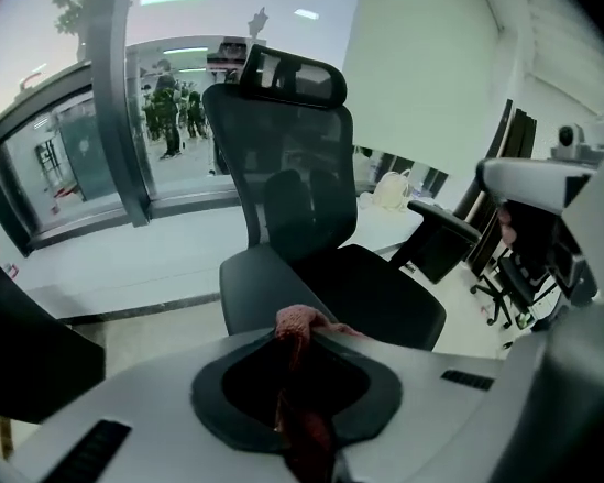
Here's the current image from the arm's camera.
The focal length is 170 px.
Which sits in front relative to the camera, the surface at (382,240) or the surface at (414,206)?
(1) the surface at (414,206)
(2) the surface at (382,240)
(1) the surface at (414,206)
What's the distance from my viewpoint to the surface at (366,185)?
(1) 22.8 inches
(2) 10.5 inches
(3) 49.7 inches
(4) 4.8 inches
(3) 49.7 inches
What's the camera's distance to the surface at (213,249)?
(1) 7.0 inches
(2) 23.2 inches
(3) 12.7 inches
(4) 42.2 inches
(2) 23.2 inches
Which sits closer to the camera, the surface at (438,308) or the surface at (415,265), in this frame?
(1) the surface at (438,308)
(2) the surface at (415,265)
(1) the surface at (438,308)
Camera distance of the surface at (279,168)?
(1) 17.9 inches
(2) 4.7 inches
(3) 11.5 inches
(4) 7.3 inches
(1) 17.9 inches
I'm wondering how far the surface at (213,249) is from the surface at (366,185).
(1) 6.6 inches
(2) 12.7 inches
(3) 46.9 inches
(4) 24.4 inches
(3) 46.9 inches
